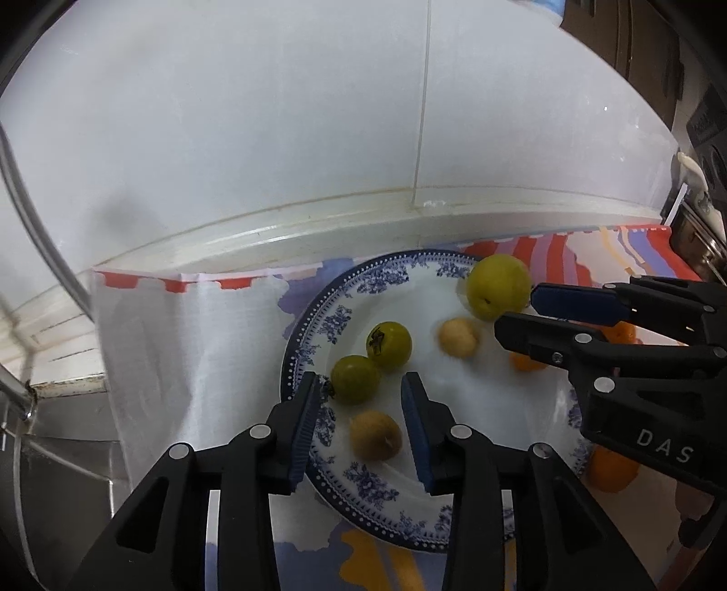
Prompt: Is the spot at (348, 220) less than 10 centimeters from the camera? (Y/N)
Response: N

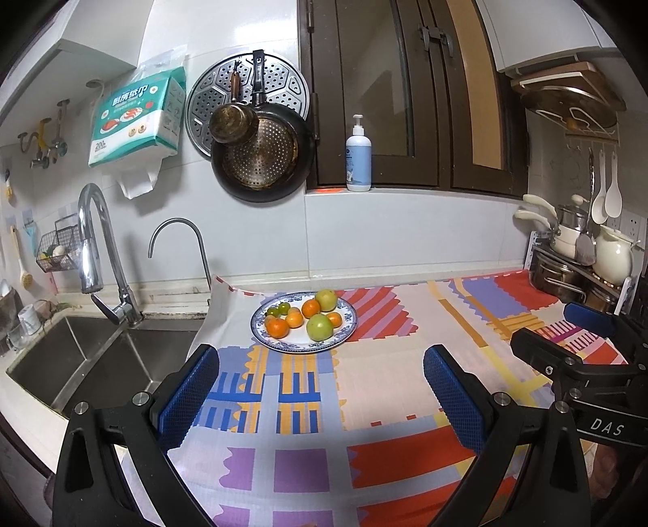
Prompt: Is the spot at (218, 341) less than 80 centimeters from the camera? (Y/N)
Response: Y

